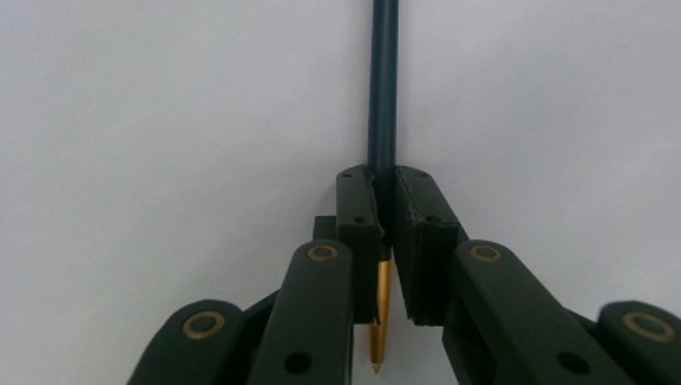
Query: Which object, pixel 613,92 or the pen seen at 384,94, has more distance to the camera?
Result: Farther: pixel 613,92
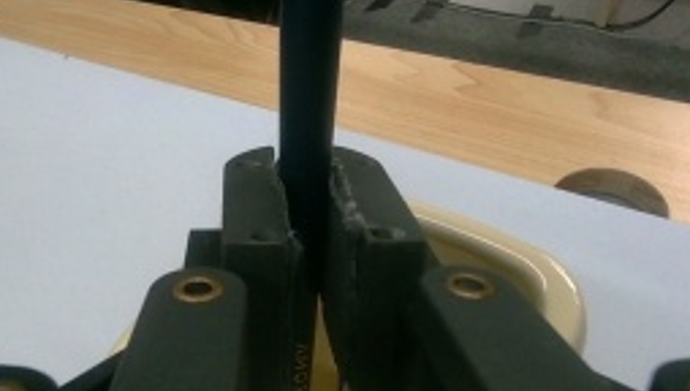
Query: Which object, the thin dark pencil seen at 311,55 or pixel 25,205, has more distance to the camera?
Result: Farther: pixel 25,205
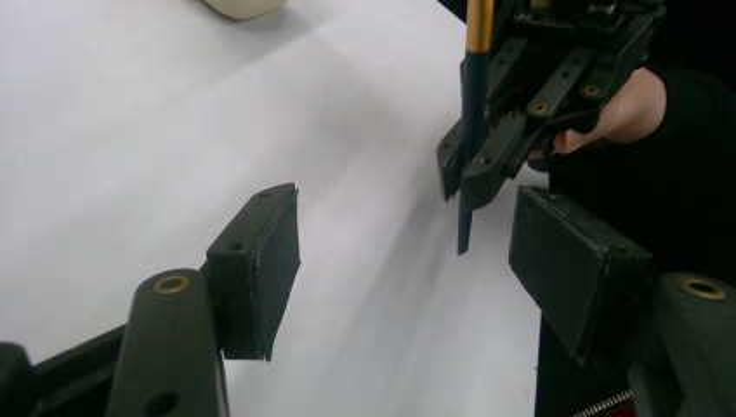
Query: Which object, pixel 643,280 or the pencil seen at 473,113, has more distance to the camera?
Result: Farther: the pencil seen at 473,113
